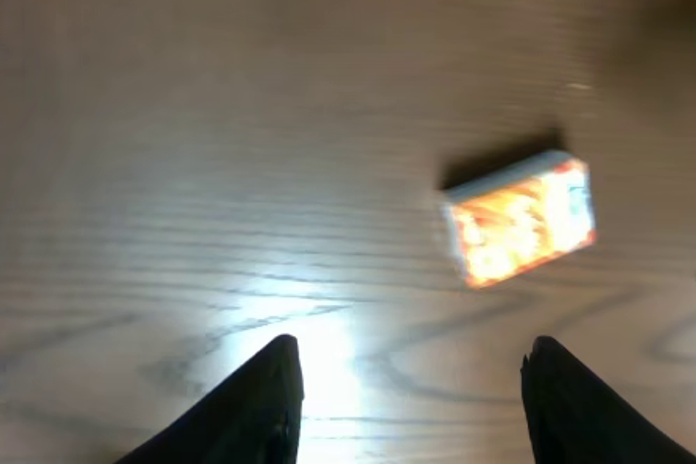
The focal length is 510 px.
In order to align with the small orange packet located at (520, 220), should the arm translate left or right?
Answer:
Right.
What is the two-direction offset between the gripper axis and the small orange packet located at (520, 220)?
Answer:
0.059 m right, 0.059 m down.
